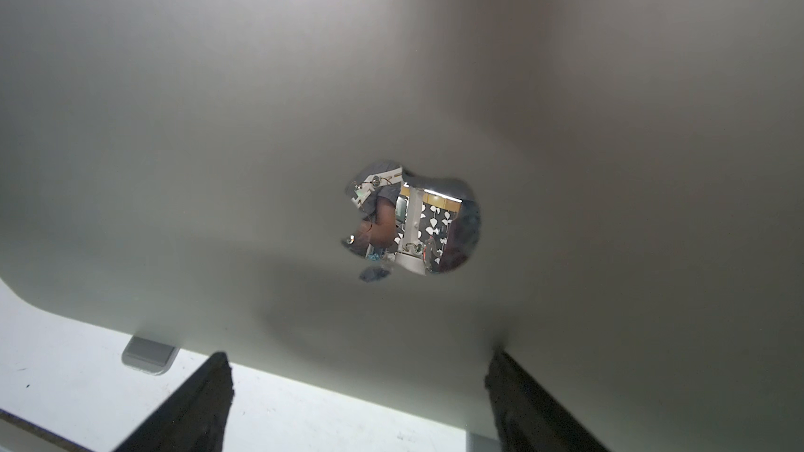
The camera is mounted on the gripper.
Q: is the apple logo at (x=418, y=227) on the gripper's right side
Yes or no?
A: Yes.
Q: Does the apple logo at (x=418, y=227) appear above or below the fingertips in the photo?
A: Above.
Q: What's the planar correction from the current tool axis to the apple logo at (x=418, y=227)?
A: 1.5 cm to the right, 4.2 cm up.
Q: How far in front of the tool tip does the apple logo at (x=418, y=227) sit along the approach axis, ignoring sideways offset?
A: Approximately 0.7 cm.
